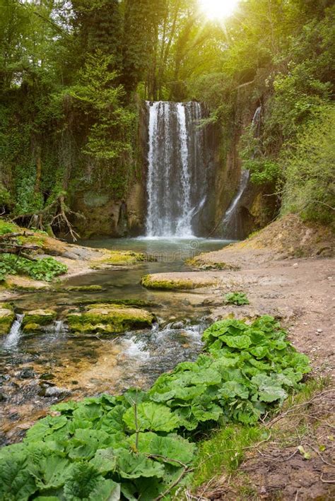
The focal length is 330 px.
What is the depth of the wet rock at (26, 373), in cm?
400.0
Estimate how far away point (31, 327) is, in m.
5.320
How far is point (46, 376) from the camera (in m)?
3.939
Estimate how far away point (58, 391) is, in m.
3.617
